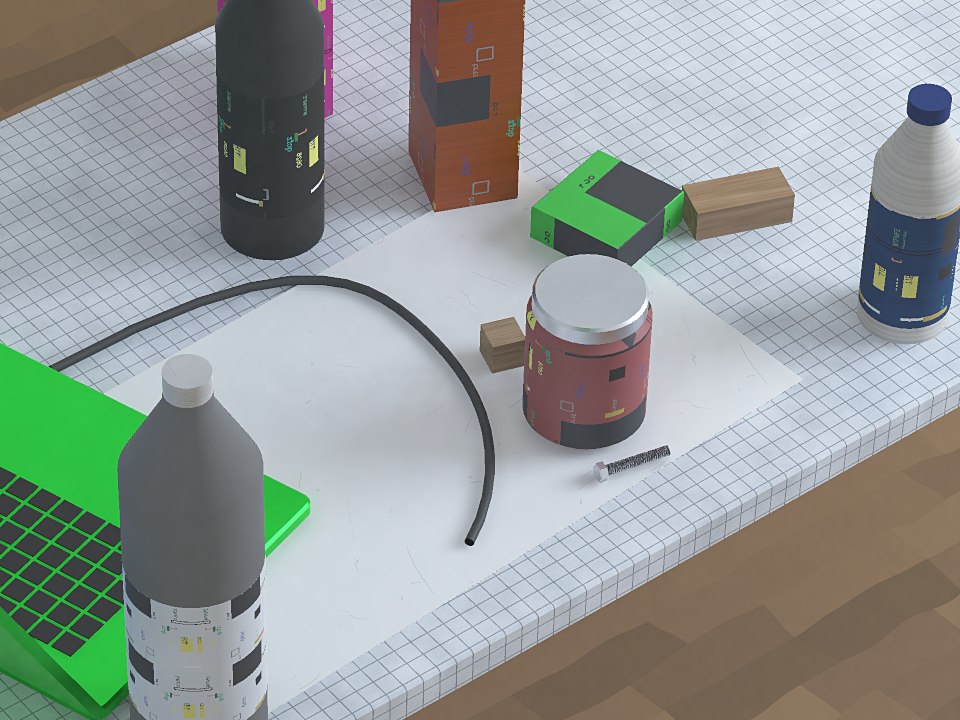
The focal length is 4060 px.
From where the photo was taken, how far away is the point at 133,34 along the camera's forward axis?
4463mm

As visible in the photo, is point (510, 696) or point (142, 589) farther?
point (510, 696)

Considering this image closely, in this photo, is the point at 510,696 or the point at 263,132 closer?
the point at 263,132

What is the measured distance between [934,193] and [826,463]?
0.201 meters

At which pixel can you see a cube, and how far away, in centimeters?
(502,344), 283.7 centimeters

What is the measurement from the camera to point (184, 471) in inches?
94.70

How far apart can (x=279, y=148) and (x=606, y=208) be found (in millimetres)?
248

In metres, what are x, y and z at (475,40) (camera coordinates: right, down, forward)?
(-0.003, -0.227, 2.877)

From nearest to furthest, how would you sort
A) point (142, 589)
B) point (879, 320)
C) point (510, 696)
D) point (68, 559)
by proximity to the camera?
point (142, 589) → point (68, 559) → point (879, 320) → point (510, 696)

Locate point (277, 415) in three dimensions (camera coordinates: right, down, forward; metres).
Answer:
(-0.141, 0.039, 2.816)

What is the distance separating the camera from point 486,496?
275.2 centimetres

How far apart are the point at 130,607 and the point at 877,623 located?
1465 mm

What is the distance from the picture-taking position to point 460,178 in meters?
2.961

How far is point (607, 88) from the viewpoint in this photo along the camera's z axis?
10.136 ft

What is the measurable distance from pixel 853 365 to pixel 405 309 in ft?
1.051

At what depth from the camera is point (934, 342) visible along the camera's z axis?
288.8cm

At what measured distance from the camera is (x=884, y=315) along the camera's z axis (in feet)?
9.427

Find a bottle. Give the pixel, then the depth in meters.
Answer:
(193, 557), 2.436 meters

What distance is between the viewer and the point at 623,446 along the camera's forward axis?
280.1cm
